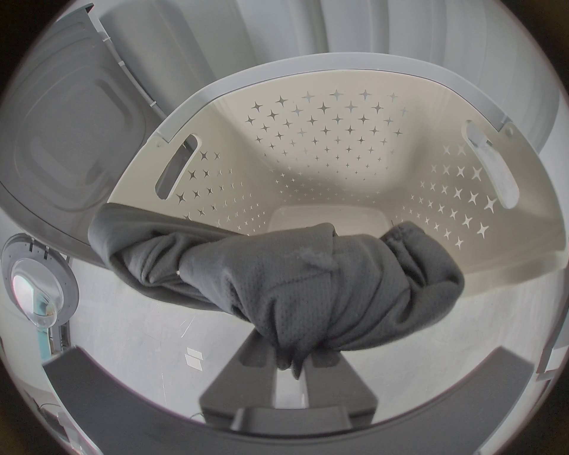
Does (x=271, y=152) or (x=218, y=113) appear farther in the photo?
(x=271, y=152)

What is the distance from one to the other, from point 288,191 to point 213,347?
0.482 meters

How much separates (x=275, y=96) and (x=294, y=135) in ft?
0.238

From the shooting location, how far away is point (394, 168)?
24.7 cm

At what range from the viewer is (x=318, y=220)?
411mm

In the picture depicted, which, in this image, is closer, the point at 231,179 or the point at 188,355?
the point at 231,179

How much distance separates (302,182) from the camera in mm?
345

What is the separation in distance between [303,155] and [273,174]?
88mm

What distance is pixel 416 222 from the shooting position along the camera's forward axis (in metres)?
0.236

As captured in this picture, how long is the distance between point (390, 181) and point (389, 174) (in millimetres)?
21

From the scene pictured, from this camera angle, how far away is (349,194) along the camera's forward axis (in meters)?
0.348

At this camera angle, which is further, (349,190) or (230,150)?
(349,190)

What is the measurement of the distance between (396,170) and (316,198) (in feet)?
0.654

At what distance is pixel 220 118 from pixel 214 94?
41mm

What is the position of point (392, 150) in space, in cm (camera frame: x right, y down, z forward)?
(18.6, -13.2, 21.6)

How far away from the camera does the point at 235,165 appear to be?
26.7cm

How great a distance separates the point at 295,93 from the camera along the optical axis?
174 millimetres

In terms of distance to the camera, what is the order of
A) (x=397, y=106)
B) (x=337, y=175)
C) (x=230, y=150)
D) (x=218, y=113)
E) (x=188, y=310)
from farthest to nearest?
(x=188, y=310) > (x=337, y=175) > (x=230, y=150) > (x=218, y=113) > (x=397, y=106)

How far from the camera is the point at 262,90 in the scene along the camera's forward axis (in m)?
0.174

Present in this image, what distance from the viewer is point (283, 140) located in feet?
0.819

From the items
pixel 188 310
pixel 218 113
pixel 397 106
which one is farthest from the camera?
pixel 188 310

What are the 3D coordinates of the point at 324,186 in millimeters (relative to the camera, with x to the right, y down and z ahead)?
(92, -93, 343)

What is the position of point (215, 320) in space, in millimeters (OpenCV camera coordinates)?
(-196, 266, 372)
